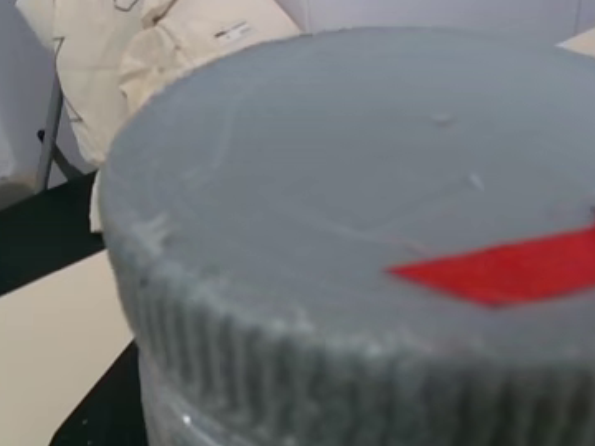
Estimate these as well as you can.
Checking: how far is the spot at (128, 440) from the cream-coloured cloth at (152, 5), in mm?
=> around 795 millimeters
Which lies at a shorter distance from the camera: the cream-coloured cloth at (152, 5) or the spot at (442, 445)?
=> the spot at (442, 445)
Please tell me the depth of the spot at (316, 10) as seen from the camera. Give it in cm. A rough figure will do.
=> around 80 centimeters
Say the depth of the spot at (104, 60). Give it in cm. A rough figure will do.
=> around 89 centimeters
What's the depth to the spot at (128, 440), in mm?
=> around 65 millimeters
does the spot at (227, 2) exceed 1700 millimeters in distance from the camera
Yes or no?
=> no
